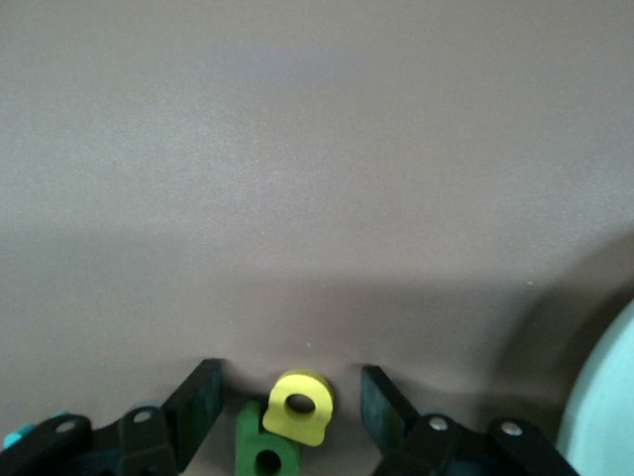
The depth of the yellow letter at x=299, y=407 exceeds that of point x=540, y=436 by 0.047 meters.
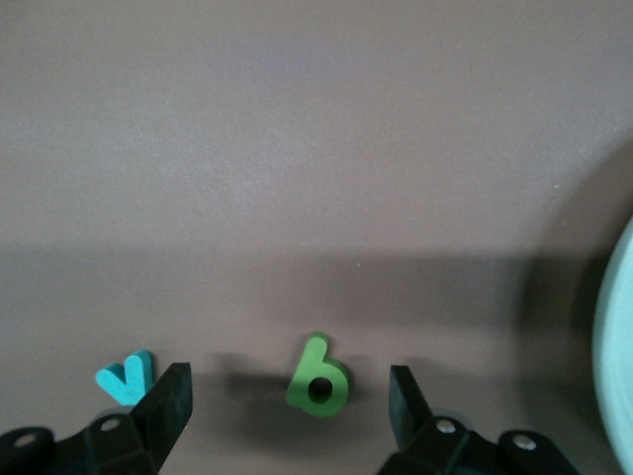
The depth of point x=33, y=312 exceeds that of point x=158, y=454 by 0.054 meters.
